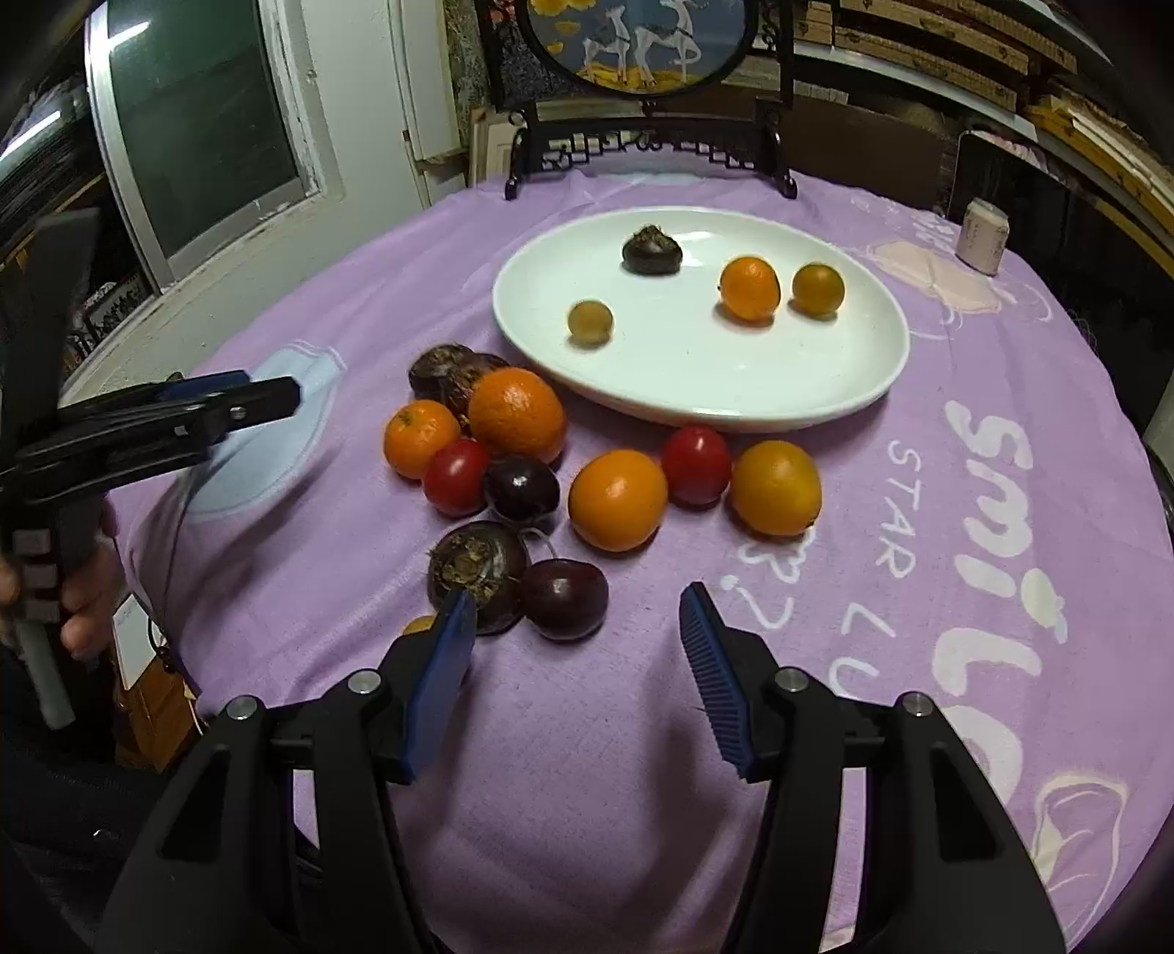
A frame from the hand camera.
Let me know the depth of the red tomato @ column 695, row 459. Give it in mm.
The estimated depth of the red tomato @ column 695, row 459 from the camera is 166 mm.
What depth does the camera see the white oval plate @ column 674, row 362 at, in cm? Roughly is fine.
In this image, the depth of the white oval plate @ column 674, row 362 is roughly 23 cm.
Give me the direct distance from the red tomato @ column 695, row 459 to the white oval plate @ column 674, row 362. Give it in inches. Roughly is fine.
The distance from the red tomato @ column 695, row 459 to the white oval plate @ column 674, row 362 is 3 in.
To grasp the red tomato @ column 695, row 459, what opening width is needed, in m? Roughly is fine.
In reality, the red tomato @ column 695, row 459 is 0.03 m wide.
